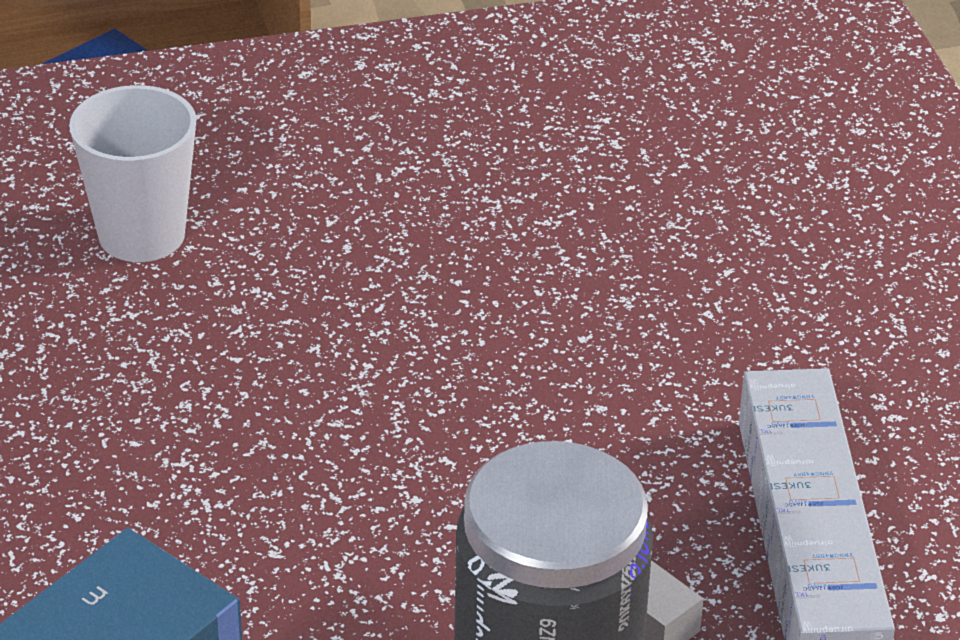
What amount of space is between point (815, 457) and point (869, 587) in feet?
0.292

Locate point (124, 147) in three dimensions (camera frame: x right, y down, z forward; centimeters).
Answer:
(-19.5, -9.5, 153.3)

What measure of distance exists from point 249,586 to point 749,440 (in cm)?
26.2

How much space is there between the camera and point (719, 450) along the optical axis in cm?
141.8

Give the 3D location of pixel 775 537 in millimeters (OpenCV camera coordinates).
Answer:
(141, 104, 1333)

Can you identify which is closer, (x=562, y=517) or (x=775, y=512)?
(x=562, y=517)

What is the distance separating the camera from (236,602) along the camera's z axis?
3.647 feet

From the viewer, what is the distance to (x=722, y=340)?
1.483 meters

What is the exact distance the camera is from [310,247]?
1.537 m

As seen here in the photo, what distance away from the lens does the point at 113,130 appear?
1.525m

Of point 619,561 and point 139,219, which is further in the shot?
point 139,219

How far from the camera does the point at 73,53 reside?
117.84 inches

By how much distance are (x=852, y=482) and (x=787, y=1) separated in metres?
0.469

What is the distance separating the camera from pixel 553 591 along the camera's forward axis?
3.773 feet

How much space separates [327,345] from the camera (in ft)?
4.837

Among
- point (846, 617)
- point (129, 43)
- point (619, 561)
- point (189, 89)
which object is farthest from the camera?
point (129, 43)

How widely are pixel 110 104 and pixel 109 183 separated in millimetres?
56

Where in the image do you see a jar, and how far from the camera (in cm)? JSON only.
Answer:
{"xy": [553, 548], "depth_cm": 114.7}
